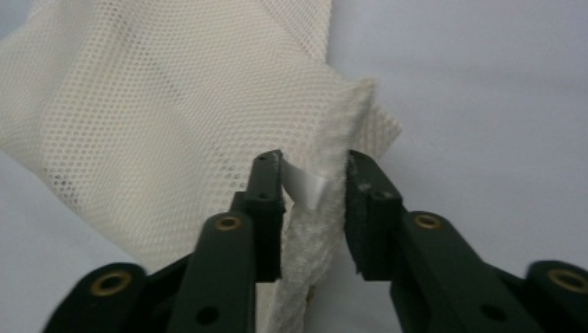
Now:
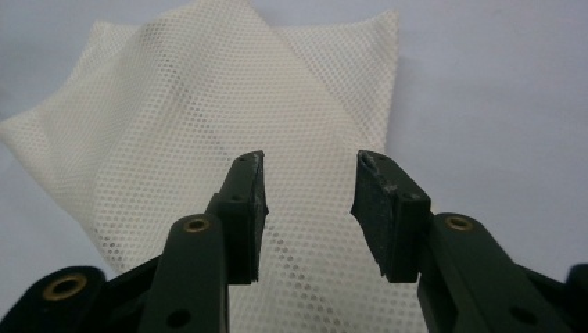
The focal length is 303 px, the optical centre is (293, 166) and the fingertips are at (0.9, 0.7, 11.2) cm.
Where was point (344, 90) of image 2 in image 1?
[282, 8]
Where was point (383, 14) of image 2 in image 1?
out of view
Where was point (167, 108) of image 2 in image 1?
[110, 47]
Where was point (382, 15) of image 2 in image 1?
out of view
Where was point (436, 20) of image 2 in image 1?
out of view
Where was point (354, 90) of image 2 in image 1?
[292, 7]
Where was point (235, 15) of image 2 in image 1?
out of view
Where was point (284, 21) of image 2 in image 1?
out of view
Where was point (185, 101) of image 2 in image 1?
[129, 40]
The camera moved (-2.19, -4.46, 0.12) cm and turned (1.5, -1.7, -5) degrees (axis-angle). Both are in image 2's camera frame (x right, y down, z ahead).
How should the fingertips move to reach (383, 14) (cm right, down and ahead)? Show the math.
Same point in image 1: out of view, so can't triangulate
Depth by eye ≈ 22.4 cm
Right of the camera = (x - centre x) × depth / focal length = (383 - 293) × 22.4 / 303 = 6.7 cm
Down from the camera = (y - centre y) × depth / focal length = (14 - 166) × 22.4 / 303 = -11.2 cm
From the fingertips = (right, down, depth) - fingertips = (6.7, -11.2, 22.4) - (0.9, 0.7, 11.2) = (5.8, -11.9, 11.2) cm
Is that point where the fingertips would close? no
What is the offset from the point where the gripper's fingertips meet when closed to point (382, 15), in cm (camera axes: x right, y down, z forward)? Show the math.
Same point in image 1: out of view, so can't triangulate
Depth by eye ≈ 22.4 cm
Right of the camera = (x - centre x) × depth / focal length = (382 - 293) × 22.4 / 303 = 6.6 cm
Down from the camera = (y - centre y) × depth / focal length = (15 - 166) × 22.4 / 303 = -11.2 cm
From the fingertips = (right, down, depth) - fingertips = (6.6, -11.2, 22.4) - (0.9, 0.7, 11.2) = (5.7, -11.9, 11.2) cm
Is that point where the fingertips would close? no
